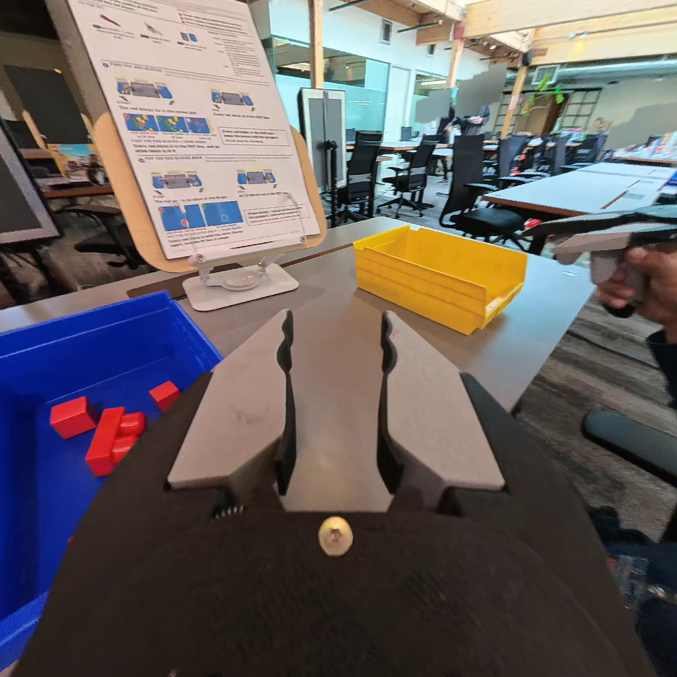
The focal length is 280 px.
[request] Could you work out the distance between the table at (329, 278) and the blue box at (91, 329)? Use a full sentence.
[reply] Going straight from the table at (329, 278) to the blue box at (91, 329) covers 46.0 cm.
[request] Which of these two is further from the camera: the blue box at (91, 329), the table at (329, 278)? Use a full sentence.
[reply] Depth comparison of the blue box at (91, 329) and the table at (329, 278): the farther is the table.
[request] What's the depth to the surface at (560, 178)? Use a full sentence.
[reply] The distance between the lens and the surface at (560, 178) is 252.9 cm.
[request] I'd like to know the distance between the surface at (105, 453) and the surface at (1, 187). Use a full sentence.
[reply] The distance separating the surface at (105, 453) and the surface at (1, 187) is roughly 69.3 cm.
